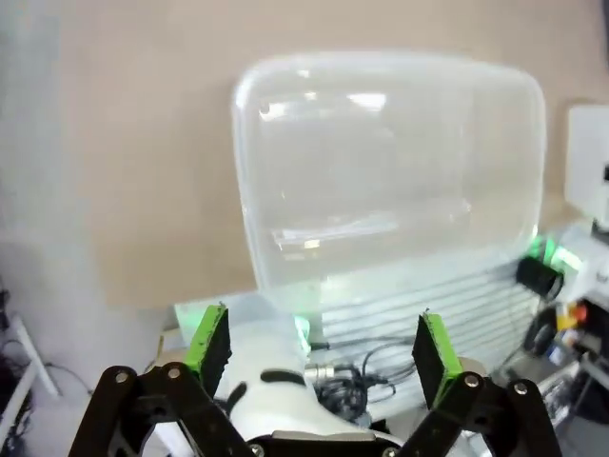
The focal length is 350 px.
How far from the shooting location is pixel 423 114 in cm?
37.6

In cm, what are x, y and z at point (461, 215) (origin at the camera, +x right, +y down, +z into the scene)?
(21.0, -2.4, 43.2)

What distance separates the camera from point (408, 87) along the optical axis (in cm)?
36.1

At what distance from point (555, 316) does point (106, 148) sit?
1073 millimetres

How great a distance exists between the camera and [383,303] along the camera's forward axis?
2.066 ft

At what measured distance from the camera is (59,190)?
106.4cm

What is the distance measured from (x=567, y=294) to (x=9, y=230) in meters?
1.930

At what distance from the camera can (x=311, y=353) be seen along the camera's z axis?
55.6 centimetres

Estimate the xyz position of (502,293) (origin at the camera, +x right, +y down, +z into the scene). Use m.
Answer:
(0.475, 0.145, 0.726)

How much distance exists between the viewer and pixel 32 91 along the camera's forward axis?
0.906m

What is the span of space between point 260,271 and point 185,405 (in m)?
0.298

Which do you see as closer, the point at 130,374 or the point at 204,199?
the point at 130,374

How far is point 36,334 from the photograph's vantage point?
1.202 m

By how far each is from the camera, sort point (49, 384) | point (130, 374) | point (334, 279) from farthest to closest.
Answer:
point (49, 384) → point (334, 279) → point (130, 374)

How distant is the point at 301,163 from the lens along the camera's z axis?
0.363 m

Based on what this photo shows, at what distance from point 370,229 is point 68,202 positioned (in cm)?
119.0

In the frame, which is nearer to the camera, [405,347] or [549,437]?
[549,437]

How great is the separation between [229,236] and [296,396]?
199 mm

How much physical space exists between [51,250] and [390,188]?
1.338 meters

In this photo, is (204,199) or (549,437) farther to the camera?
(204,199)

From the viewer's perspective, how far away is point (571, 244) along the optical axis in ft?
2.236

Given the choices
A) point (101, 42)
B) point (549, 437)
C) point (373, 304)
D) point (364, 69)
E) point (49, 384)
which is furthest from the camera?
point (49, 384)

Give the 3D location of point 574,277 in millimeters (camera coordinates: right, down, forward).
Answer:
(662, 108, 659)
